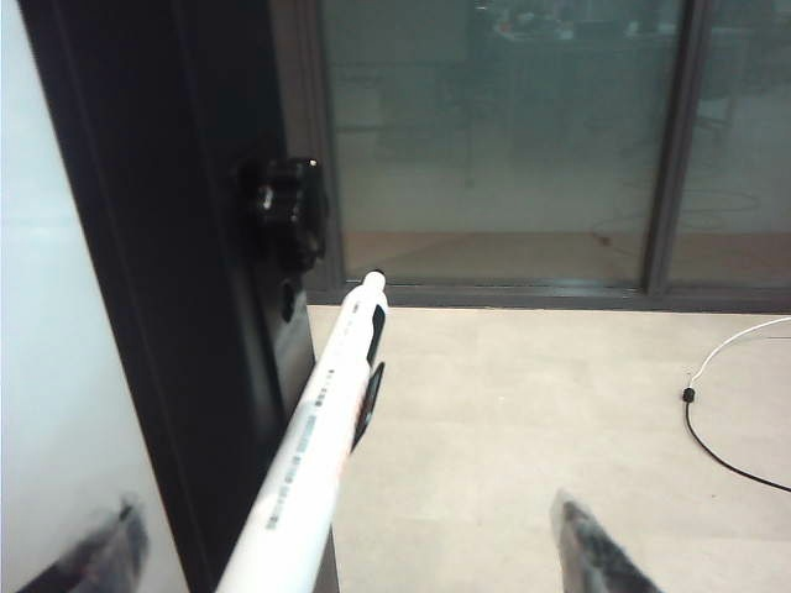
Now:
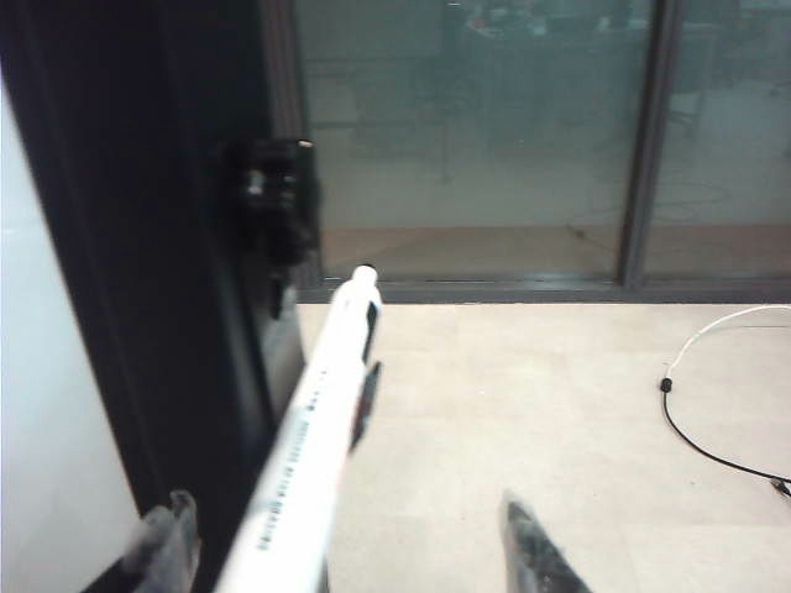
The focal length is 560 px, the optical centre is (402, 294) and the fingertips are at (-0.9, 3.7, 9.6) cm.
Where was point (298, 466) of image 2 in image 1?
[304, 455]
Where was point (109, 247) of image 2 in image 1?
[138, 253]
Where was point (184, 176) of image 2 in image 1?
[204, 193]
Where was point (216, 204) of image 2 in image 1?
[232, 217]
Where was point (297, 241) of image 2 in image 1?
[305, 251]
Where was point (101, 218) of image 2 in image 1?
[132, 226]
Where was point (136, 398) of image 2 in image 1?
[162, 393]
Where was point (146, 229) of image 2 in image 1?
[171, 238]
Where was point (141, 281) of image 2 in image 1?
[166, 284]
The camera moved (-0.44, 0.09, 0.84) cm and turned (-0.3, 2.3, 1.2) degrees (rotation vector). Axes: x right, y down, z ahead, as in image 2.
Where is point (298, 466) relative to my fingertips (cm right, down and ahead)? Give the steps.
In image 1: (304, 455)
Lens distortion: small
Corrected for the turn = (304, 455) rotated by (0.3, -2.3, -1.2) degrees = (284, 455)
Shift in x = 284 - 298 = -14 px
Pixels from centre = 284 - 402 = -118 px
Depth = (focal length * move right - pixels from centre * move ahead) / shift = (560 * (-0.44) - (-118) * 0.84) / (-14) = (-246.4 - (-99.12)) / (-14) = -147.28 / (-14) = 10.5 cm
Right of the camera = (x - centre x) * depth / focal length = (298 - 402) * 10.5 / 560 = -1.9 cm
Down from the camera = (y - centre y) * depth / focal length = (466 - 294) * 10.5 / 560 = 3.2 cm
From the fingertips = (right, down, depth) - fingertips = (-1.9, 3.2, 10.5) - (-0.9, 3.7, 9.6) = (-1.0, -0.5, 0.9) cm
Would the fingertips close on that exact spot? maybe
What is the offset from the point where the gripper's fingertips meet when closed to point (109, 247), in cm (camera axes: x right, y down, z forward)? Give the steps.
In image 1: (138, 253)
Lens distortion: small
Corrected for the turn = (138, 253) rotated by (0.3, -2.3, -1.2) degrees = (109, 255)
Shift in y = 255 - 247 = 8 px, too small to triangulate
Depth by eye: about 8.6 cm
Right of the camera = (x - centre x) * depth / focal length = (109 - 402) * 8.6 / 560 = -4.5 cm
Down from the camera = (y - centre y) * depth / focal length = (247 - 294) * 8.6 / 560 = -0.7 cm
From the fingertips = (right, down, depth) - fingertips = (-4.5, -0.7, 8.6) - (-0.9, 3.7, 9.6) = (-3.6, -4.4, -1.0) cm
Would the fingertips close on that exact spot? no
